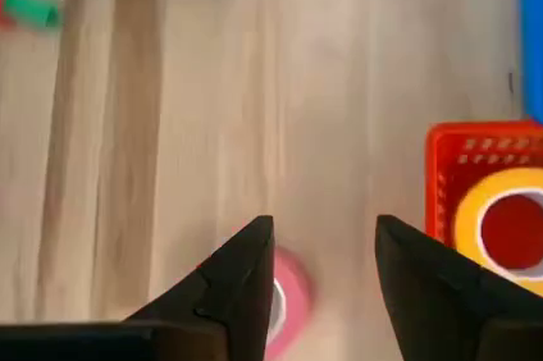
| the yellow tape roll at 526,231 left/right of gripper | Right |
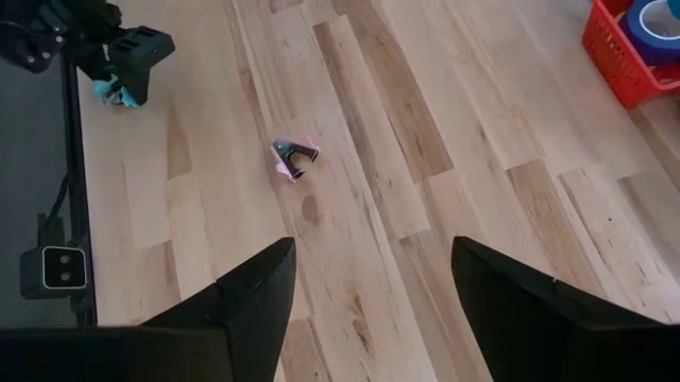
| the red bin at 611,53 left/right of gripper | Right |
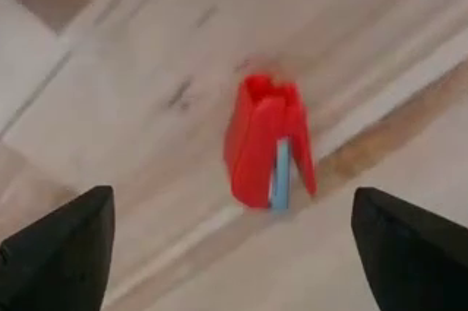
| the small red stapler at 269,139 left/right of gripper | Right |
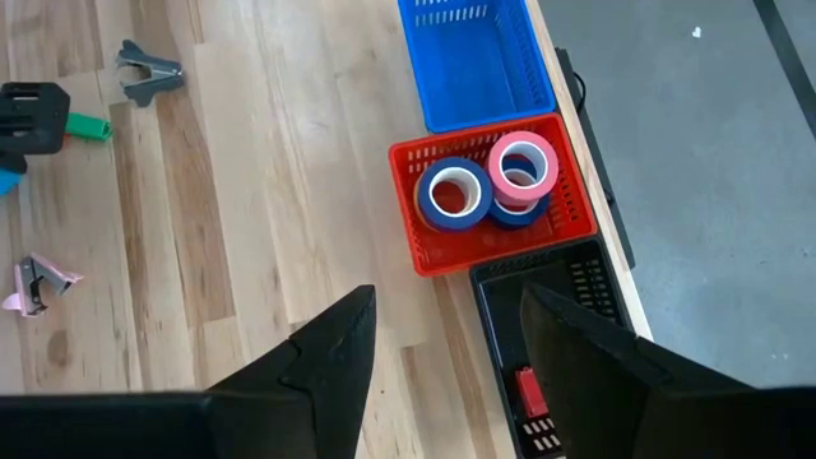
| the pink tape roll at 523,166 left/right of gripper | Right |
